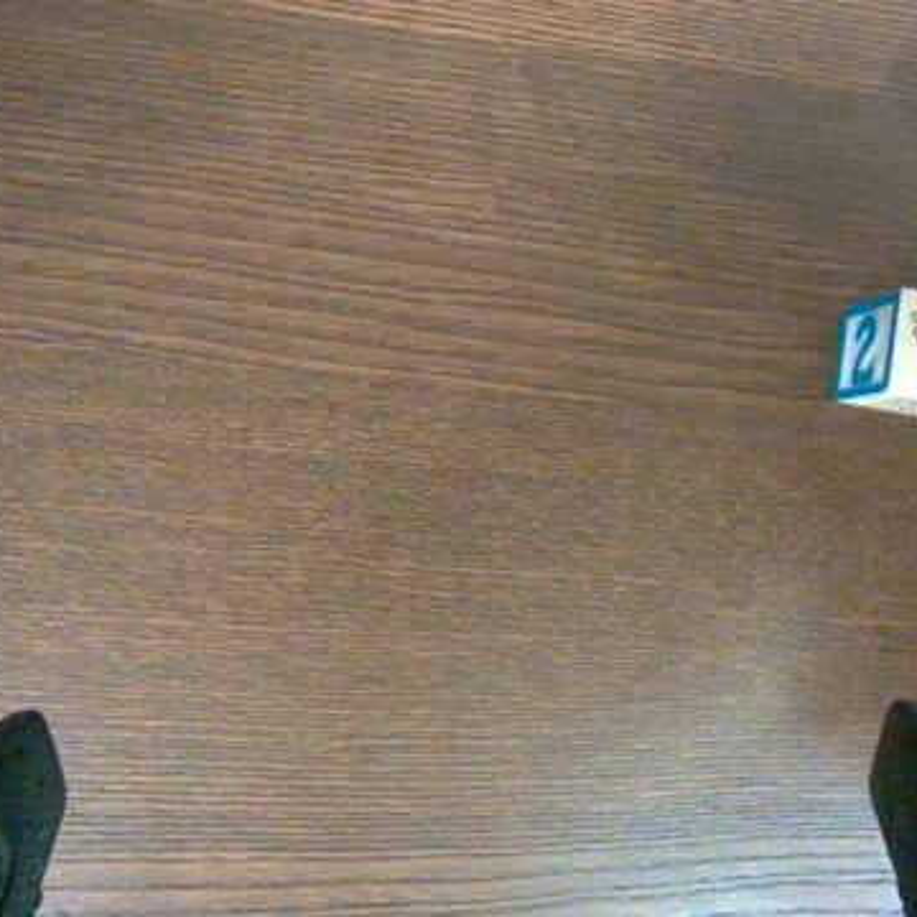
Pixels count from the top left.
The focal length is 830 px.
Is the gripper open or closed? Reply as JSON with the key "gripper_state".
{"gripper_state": "open"}
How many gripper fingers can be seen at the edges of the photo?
Two
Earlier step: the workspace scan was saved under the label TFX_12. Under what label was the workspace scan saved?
TFX_12
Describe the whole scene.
A brown wood-grain surface fills most of the view, with a white and blue toy block partly cut off at the right edge. Dark gripper fingers show at the lower left and lower right corners.
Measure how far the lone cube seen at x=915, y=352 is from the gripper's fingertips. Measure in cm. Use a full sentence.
From the end effector fingertips to the lone cube seen at x=915, y=352 it is 19.1 cm.
